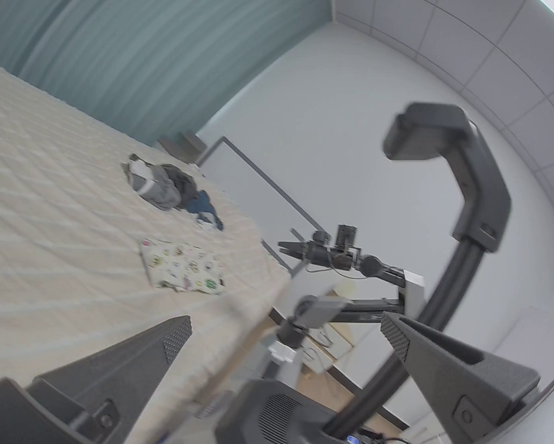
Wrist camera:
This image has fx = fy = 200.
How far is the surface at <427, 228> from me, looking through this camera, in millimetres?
~1500 mm
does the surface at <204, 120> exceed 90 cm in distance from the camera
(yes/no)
yes
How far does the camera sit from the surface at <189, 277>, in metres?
~0.628 m
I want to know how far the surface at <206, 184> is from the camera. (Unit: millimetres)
~1516 mm
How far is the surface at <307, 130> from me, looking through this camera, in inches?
~71.1 in
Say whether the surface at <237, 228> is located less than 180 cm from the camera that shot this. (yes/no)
yes
